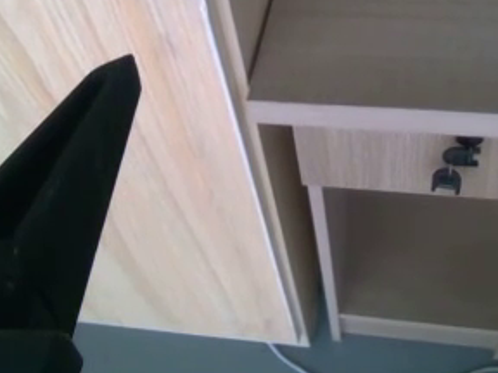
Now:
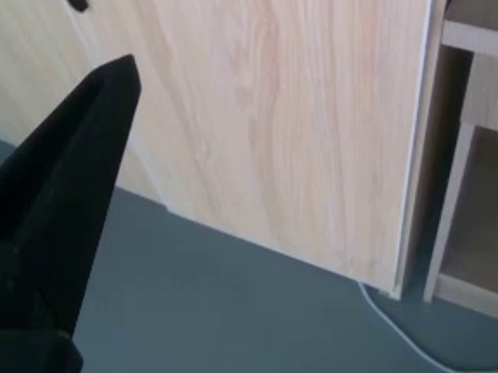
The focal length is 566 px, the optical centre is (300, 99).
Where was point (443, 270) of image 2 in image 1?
[342, 311]
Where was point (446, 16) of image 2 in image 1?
[250, 95]
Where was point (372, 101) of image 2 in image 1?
[206, 184]
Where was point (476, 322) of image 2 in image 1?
[388, 350]
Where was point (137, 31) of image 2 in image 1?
out of view
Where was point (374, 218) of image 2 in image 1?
[252, 288]
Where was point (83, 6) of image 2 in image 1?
out of view
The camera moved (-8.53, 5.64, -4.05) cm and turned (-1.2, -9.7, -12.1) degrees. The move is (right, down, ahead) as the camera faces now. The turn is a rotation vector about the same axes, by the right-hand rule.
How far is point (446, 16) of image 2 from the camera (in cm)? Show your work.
In image 1: (250, 95)
Lens distortion: small
Corrected for the turn = (250, 95) rotated by (1.2, 9.7, 12.1) degrees = (349, 83)
Parallax in x = 349 − 446 = -97 px
Pixels from centre = 349 − 300 = 49 px
Depth = (focal length × move right − pixels from centre × move ahead) / parallax = (566 × (-8.53) − 49 × (-4.05)) / (-97) = (-4827.98 − (-198.45)) / (-97) = -4629.53 / (-97) = 47.7 cm
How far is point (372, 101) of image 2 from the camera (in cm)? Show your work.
In image 1: (206, 184)
Lens distortion: small
Corrected for the turn = (206, 184) rotated by (1.2, 9.7, 12.1) degrees = (288, 160)
Parallax in x = 288 − 372 = -84 px
Pixels from centre = 288 − 300 = -12 px
Depth = (focal length × move right − pixels from centre × move ahead) / parallax = (566 × (-8.53) − (-12) × (-4.05)) / (-84) = (-4827.98 − 48.6) / (-84) = -4876.58 / (-84) = 58.1 cm
